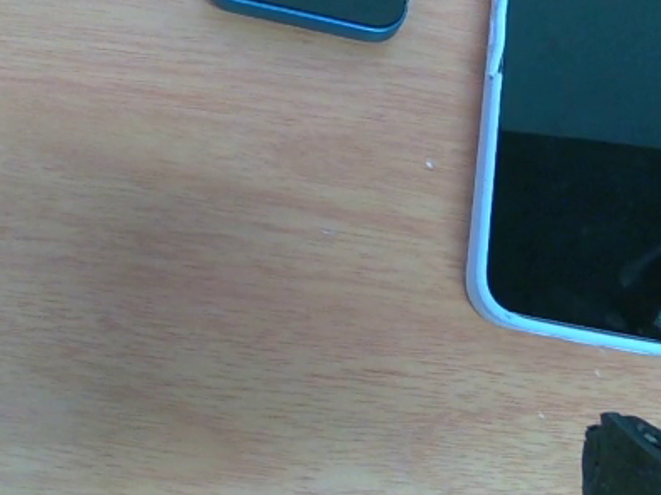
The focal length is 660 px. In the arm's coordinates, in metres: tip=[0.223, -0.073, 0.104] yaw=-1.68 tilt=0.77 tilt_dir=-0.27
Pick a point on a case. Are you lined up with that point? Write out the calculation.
Case: at (490, 309)
Where the gripper would land if lowered straight down: (229, 438)
Error right in the image ≈ 0.077 m
Error up in the image ≈ 0.038 m
Image right, in the arm's axes = (cos(yaw), sin(yaw)) = (cos(-1.68), sin(-1.68)) = (-0.109, -0.994)
Image up, in the arm's axes = (-sin(yaw), cos(yaw)) = (0.994, -0.109)
Move = error right × image right + error up × image up = 0.077 × (-0.109, -0.994) + 0.038 × (0.994, -0.109) = (0.029, -0.081) m
New position = tip + move = (0.223, -0.073) + (0.029, -0.081) = (0.252, -0.154) m
Distance to move = √(0.029² + (-0.081)²) = 0.086 m
Lined up (within 0.02 m)? 0.086 ≥ 0.02, so no
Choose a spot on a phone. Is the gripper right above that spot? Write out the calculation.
Phone: at (591, 195)
Where the gripper would land if lowered straight down: (229, 438)
Error right in the image ≈ 0.115 m
Error up in the image ≈ 0.075 m
Image right, in the arm's axes = (cos(yaw), sin(yaw)) = (cos(-1.68), sin(-1.68)) = (-0.109, -0.994)
Image up, in the arm's axes = (-sin(yaw), cos(yaw)) = (0.994, -0.109)
Move = error right × image right + error up × image up = 0.115 × (-0.109, -0.994) + 0.075 × (0.994, -0.109) = (0.062, -0.122) m
New position = tip + move = (0.223, -0.073) + (0.062, -0.122) = (0.285, -0.195) m
Distance to move = √(0.062² + (-0.122)²) = 0.137 m
Lined up (within 0.02 m)? 0.137 ≥ 0.02, so no
